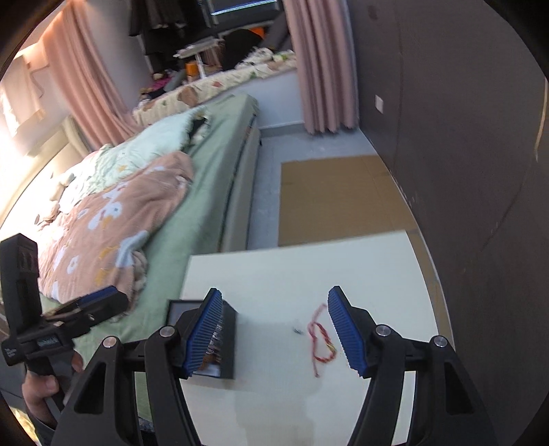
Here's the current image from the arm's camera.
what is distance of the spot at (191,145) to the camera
Close to 0.815 m.
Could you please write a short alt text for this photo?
A robot gripper's view of a bedroom, with a white table holding a dark open box and a few small items.
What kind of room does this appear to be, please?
A bedroom
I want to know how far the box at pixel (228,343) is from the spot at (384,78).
Looks like 1.364 m.
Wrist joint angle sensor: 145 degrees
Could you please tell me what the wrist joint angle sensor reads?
The wrist joint angle sensor reads 145 degrees.
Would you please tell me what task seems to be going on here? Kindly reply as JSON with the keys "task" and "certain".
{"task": "possibly picking up the small items on the white table and putting them in the dark open box", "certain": false}
